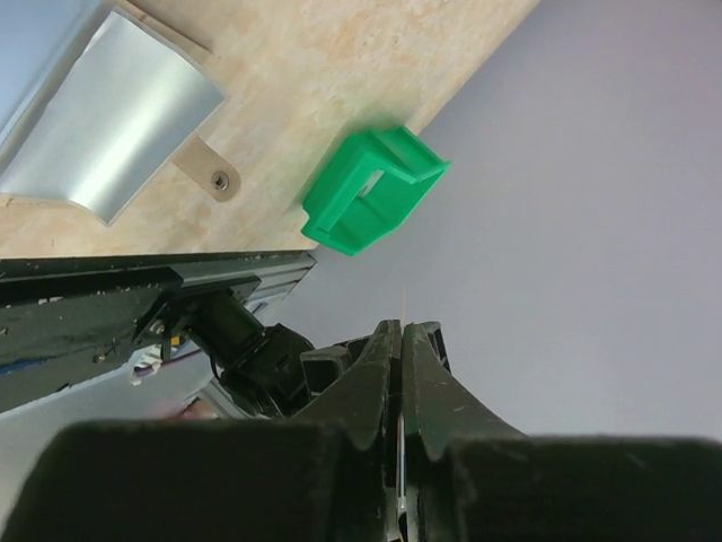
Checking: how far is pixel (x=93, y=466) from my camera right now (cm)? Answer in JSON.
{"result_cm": 3.3}

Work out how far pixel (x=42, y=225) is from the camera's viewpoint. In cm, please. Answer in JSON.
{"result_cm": 25.8}

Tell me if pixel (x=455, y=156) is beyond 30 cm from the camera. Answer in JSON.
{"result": true}

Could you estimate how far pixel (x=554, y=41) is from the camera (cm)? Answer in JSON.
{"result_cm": 72.0}

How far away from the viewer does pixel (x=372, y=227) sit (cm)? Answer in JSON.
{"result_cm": 61.5}

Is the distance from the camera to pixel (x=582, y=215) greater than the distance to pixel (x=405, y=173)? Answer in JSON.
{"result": true}

